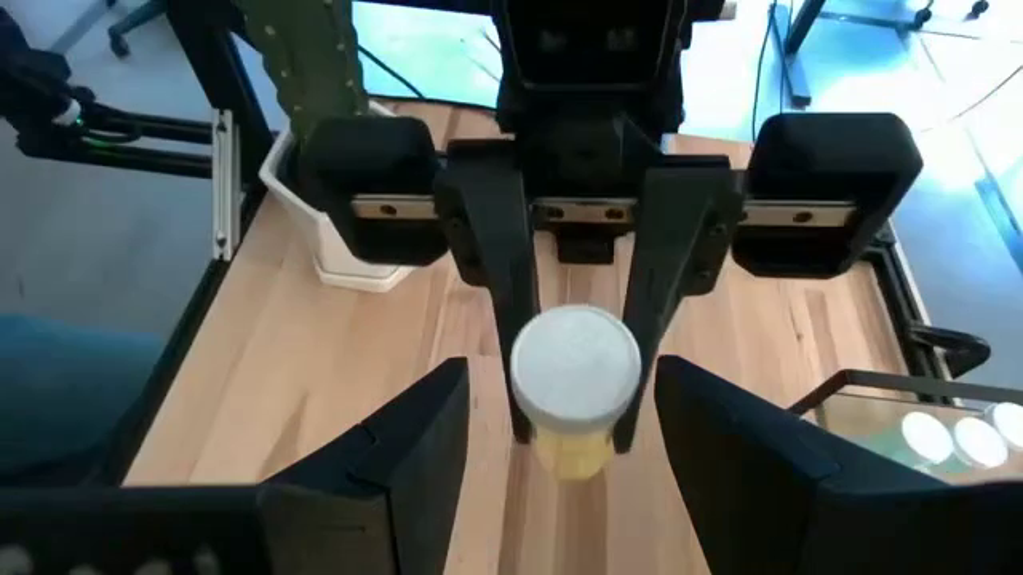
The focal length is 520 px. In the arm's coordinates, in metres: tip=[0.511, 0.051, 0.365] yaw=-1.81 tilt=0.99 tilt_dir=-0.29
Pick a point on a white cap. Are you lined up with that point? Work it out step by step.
White cap: pixel (577, 364)
Going straight down, the gripper lands at: (570, 376)
Gap right in the picture ≈ 0.001 m
Gap up in the picture ≈ 0.000 m
Picture right, in the arm's axes = (cos(yaw), sin(yaw)) = (cos(-1.81), sin(-1.81)) = (-0.237, -0.972)
Picture up, in the arm's axes = (-sin(yaw), cos(yaw)) = (0.972, -0.237)
Move = gap right · picture right + gap up · picture up = 0.001 · (-0.237, -0.972) + 0.000 · (0.972, -0.237) = (0.000, -0.001) m
Goal = tip + move = (0.511, 0.051) + (0.000, -0.001) = (0.511, 0.050) m
Length of the move = √(0.000² + (-0.001)²) = 0.001 m
Lined up (within 0.02 m)? 0.001 < 0.02, so yes
